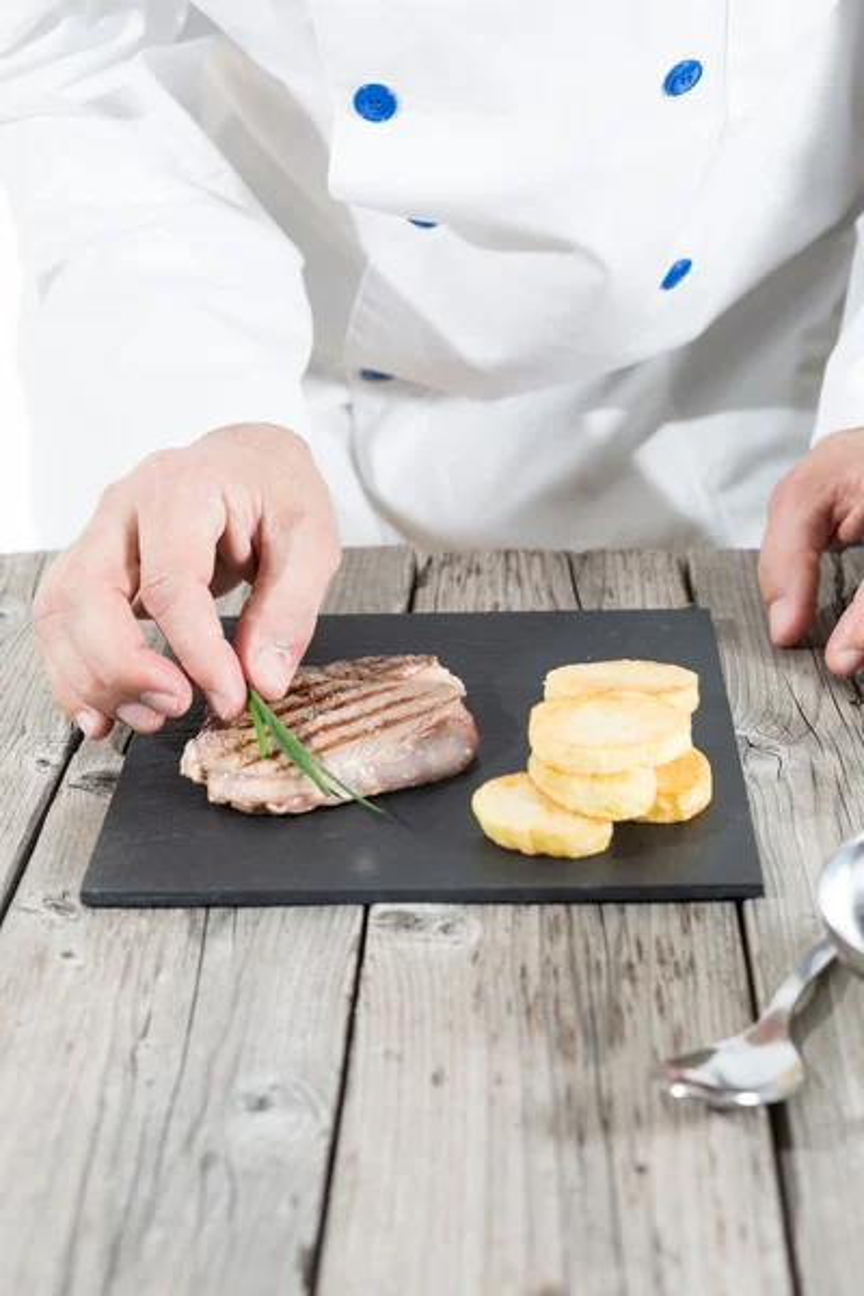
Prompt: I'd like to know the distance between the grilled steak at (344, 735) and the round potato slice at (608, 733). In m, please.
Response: 0.109 meters

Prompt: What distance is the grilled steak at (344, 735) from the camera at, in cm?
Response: 93.7 centimeters

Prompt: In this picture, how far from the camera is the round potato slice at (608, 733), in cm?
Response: 88.9 centimeters

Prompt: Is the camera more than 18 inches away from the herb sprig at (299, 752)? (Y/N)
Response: Y

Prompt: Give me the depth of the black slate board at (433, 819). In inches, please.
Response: 35.9 inches

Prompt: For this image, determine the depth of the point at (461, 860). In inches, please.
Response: 34.8 inches

